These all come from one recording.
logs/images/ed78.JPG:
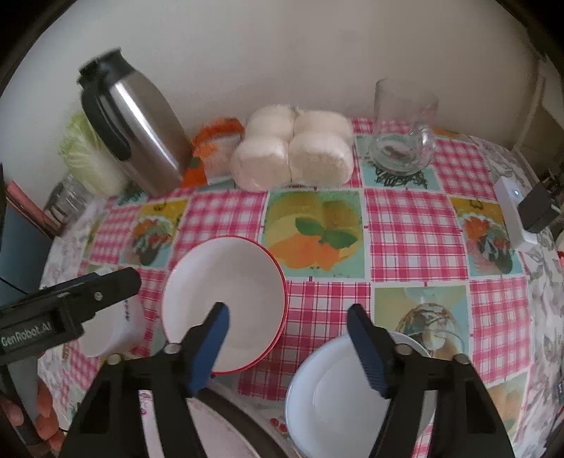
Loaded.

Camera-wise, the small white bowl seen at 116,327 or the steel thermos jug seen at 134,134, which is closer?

The small white bowl

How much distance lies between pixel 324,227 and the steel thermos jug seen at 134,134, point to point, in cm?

29.0 cm

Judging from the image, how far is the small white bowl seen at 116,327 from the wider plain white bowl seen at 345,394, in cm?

22.6 cm

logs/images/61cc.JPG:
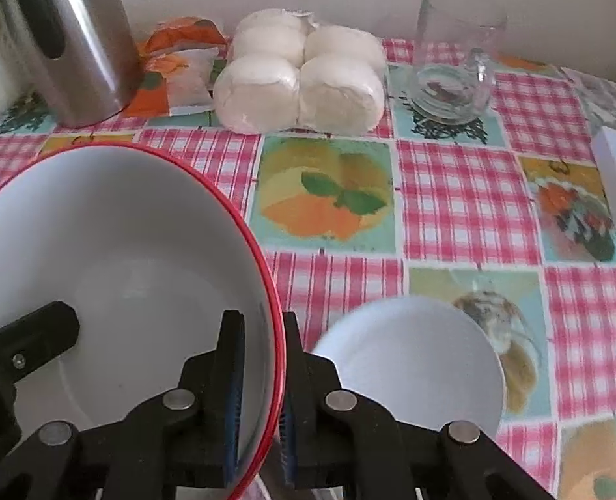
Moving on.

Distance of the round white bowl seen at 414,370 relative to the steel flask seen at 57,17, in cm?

36.1 cm

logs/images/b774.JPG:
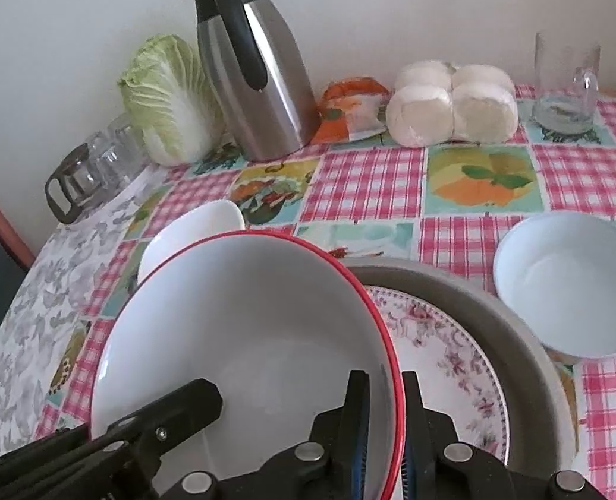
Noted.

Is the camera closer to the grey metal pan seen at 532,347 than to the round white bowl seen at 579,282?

Yes

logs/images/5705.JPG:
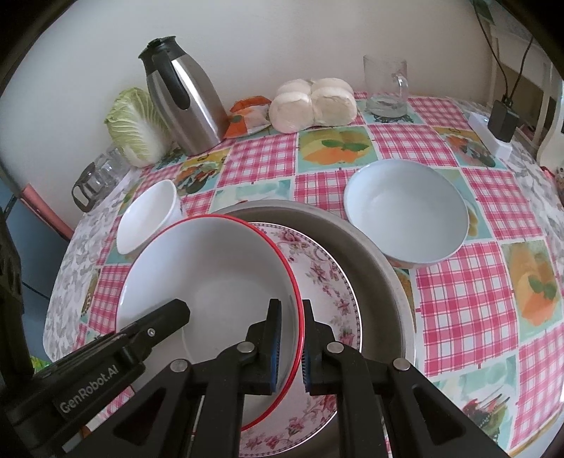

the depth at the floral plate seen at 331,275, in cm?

14.2 cm

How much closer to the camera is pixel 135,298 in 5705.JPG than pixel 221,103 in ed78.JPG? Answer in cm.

23.8 cm

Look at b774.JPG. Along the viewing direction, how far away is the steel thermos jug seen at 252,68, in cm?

35.6 cm

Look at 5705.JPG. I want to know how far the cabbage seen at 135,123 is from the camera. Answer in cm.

33.0 cm

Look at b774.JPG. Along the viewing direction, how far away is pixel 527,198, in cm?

29.2 cm

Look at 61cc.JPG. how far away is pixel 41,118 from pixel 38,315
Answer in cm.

38.5 cm

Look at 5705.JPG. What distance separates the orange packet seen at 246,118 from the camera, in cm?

34.5 cm

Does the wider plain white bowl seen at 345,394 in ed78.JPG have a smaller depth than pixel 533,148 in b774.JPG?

Yes

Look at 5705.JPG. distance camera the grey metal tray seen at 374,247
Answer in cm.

13.6 cm

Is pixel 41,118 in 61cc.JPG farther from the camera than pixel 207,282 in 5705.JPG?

Yes

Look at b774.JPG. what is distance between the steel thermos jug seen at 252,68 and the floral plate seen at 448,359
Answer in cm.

33.9 cm

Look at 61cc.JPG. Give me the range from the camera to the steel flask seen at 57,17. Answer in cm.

22.8 cm

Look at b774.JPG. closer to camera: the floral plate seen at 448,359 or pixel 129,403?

Pixel 129,403

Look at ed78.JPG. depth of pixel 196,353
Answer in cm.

7.1 cm

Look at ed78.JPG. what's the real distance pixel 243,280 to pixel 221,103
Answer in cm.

36.3 cm

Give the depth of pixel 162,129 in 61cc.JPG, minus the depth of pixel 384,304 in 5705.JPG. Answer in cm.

23.9 cm

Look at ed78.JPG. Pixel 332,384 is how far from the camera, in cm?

14.4 cm

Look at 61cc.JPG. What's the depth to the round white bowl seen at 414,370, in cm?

22.6 cm

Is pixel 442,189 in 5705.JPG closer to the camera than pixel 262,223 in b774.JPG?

Yes

